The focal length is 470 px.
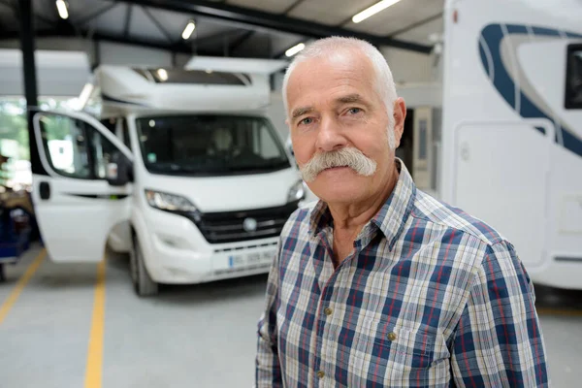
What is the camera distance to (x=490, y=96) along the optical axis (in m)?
4.32

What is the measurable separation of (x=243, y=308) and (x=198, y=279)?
605mm

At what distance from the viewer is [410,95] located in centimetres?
1118

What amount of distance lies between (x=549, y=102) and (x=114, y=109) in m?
4.96

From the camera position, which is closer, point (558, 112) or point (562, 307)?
point (558, 112)

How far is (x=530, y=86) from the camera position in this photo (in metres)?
4.23

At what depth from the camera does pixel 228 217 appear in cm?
491

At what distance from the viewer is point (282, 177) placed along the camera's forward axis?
17.9ft

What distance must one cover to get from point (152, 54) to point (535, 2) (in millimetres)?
17943

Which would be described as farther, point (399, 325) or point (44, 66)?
point (44, 66)

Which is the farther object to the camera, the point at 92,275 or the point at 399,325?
the point at 92,275

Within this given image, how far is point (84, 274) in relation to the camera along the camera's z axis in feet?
21.4

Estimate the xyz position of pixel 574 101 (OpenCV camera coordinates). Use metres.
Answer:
(2.53, -0.83, 4.16)

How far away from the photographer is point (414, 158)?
10.9 meters

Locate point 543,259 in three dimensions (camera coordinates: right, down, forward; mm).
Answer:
(2299, 596, 4250)

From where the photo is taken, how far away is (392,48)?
14938 mm

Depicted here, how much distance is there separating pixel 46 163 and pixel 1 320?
172 cm

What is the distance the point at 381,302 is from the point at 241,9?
39.9 ft

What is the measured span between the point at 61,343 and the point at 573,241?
469 centimetres

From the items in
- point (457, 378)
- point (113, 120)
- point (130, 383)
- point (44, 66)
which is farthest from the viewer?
point (44, 66)

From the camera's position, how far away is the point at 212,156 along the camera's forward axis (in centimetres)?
546

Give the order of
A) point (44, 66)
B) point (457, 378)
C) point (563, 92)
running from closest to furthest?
point (457, 378), point (563, 92), point (44, 66)

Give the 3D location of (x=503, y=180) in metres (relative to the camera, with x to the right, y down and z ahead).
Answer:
(1.95, -0.12, 4.27)
